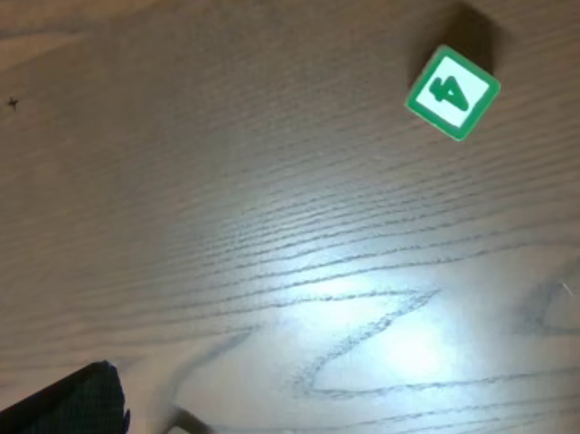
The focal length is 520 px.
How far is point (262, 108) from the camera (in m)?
0.256
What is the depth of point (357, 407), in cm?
31.1
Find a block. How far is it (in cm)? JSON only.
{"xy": [454, 92], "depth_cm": 21.3}
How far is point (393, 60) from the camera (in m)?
0.241
